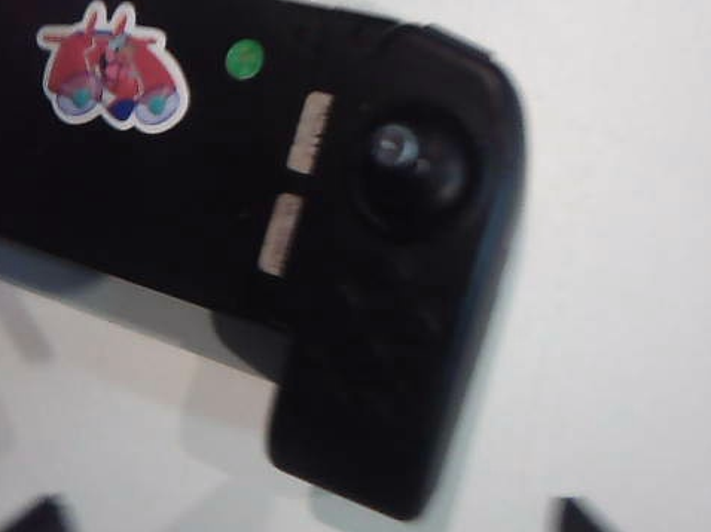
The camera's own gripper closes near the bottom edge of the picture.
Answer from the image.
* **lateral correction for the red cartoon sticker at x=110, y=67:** Left.
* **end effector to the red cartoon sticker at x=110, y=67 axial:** 0.11 meters.
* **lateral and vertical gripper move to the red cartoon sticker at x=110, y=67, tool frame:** Left: 0.06 meters, up: 0.03 meters.
